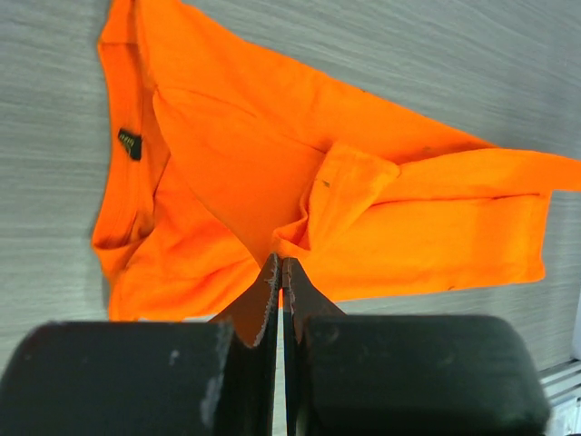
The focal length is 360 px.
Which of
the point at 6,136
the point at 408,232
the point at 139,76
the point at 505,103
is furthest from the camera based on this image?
the point at 505,103

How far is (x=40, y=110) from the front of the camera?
0.744ft

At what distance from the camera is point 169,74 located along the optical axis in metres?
0.256

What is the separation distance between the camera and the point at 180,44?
0.256m

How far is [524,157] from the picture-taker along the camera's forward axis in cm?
44.0

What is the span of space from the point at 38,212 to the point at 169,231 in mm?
83

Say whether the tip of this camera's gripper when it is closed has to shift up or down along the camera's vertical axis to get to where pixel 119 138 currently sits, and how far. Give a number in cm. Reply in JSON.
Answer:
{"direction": "up", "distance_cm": 7.5}

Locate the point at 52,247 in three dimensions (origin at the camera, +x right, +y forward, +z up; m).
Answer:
(-0.161, 0.238, -0.019)

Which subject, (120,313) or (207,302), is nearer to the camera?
(120,313)

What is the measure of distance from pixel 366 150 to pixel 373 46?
102 mm

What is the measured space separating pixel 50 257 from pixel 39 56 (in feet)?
0.426

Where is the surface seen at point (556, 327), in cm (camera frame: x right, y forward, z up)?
(46.0, 61.2, -18.7)

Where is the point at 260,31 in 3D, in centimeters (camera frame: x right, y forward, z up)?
(-2.6, 29.3, 15.6)

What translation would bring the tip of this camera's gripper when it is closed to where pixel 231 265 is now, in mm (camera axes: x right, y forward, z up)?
(-45, 139, -19)

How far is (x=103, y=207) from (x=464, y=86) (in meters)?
0.412

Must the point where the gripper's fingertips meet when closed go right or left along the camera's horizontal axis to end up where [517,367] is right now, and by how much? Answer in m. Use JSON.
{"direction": "right", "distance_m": 0.024}

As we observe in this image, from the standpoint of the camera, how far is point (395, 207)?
0.384m

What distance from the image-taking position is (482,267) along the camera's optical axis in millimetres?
482

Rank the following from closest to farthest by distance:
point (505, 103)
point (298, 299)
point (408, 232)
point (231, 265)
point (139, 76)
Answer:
point (298, 299) → point (139, 76) → point (231, 265) → point (408, 232) → point (505, 103)

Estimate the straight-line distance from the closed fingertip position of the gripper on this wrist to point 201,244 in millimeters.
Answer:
139

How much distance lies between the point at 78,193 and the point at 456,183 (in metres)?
0.383

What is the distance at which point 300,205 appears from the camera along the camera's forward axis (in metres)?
0.309

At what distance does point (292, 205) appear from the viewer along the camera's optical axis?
310 millimetres

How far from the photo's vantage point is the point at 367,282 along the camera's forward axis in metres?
0.380

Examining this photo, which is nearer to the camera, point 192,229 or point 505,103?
point 192,229

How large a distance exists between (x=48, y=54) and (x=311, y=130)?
20.3 cm

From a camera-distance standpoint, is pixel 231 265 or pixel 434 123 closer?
pixel 231 265
